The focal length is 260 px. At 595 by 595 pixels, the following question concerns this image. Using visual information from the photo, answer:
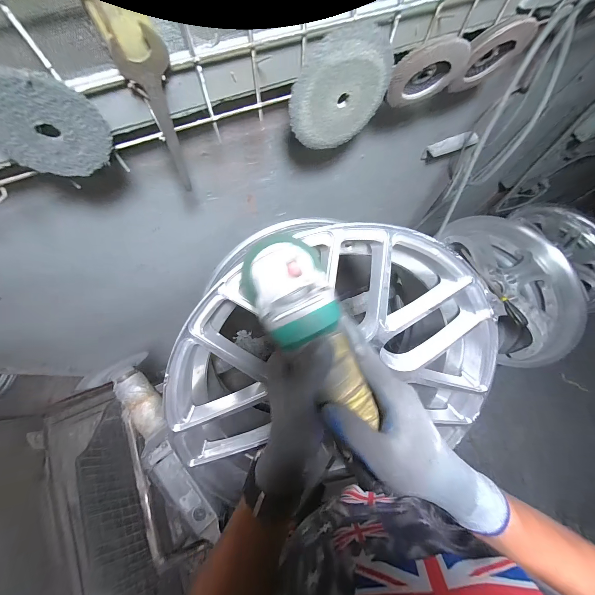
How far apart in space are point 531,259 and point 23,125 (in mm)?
1141

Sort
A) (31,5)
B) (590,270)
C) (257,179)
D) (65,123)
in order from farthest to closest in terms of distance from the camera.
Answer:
(590,270), (257,179), (65,123), (31,5)

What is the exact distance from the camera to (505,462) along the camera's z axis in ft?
3.613

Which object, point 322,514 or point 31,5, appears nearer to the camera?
point 31,5

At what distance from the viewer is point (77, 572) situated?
0.978m

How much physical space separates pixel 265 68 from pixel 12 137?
231 mm

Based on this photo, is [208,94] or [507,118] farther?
[507,118]

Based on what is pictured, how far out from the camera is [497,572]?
18.9 centimetres

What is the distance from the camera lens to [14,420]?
110.6 cm

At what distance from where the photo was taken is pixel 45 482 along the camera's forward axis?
107.8 centimetres

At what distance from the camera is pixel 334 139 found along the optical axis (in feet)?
1.165

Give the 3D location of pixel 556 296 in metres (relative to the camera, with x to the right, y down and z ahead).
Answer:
(0.807, -0.002, 0.799)

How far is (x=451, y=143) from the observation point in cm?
54.2

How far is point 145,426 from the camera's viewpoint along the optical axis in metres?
0.519

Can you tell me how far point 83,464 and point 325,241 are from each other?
146.4 centimetres

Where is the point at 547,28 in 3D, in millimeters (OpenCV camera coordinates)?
(329, -354, 337)

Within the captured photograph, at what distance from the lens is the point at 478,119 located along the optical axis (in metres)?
0.522

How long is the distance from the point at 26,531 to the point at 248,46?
1.763 meters

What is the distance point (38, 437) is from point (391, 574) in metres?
1.539

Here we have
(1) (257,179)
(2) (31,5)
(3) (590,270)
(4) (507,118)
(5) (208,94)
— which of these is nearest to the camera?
(2) (31,5)

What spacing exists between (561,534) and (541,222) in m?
1.232

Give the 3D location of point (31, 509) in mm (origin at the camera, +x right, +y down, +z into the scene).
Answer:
(-1092, 873, 1053)

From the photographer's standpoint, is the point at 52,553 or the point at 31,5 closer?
the point at 31,5
